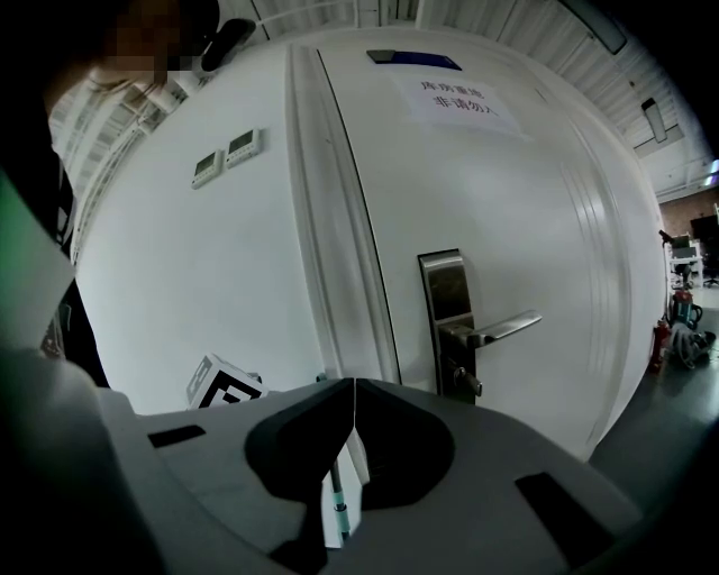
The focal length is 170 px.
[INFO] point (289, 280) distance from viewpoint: 0.27 m
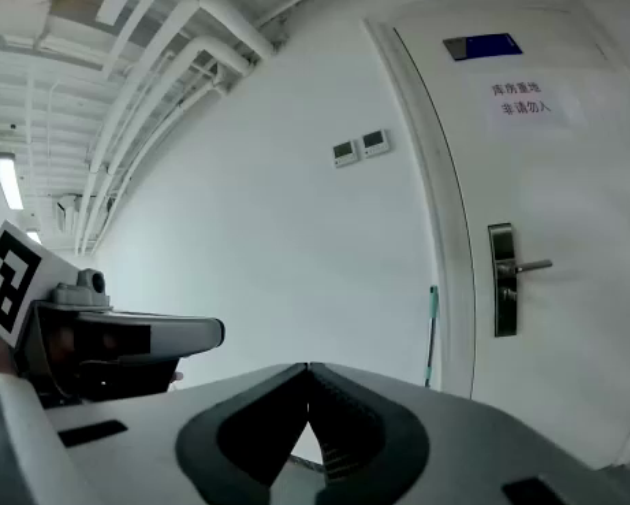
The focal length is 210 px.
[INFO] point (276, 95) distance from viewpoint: 0.87 m
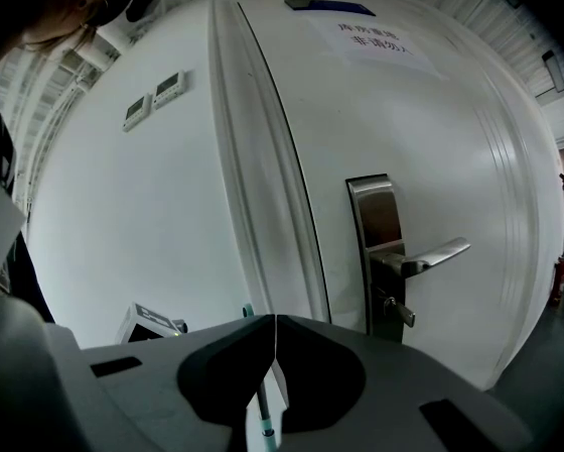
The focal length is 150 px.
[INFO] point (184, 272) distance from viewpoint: 0.23 m
